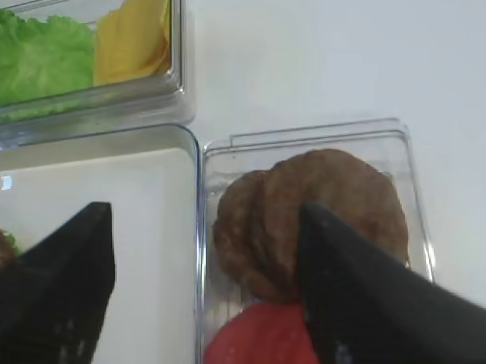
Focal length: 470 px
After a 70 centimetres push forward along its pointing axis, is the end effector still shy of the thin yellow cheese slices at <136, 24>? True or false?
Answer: false
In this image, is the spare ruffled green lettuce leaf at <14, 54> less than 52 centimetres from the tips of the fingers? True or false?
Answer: true
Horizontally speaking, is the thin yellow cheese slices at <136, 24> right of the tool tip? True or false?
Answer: false
